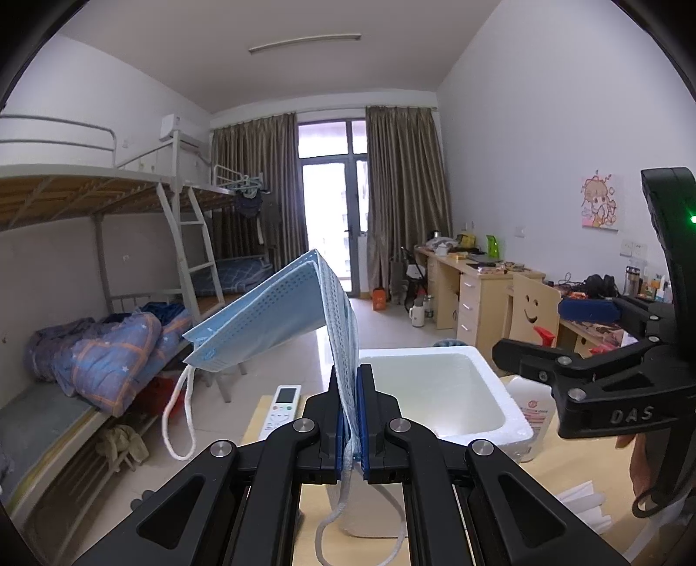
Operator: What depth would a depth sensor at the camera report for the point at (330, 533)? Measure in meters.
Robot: 0.22
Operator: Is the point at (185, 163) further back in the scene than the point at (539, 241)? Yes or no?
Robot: yes
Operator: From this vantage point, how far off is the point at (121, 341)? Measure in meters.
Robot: 0.89
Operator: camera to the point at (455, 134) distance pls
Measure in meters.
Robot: 2.69
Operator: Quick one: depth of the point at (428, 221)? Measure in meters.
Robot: 3.41
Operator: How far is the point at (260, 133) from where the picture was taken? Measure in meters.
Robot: 3.07
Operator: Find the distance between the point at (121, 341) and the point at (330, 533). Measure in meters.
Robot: 1.24
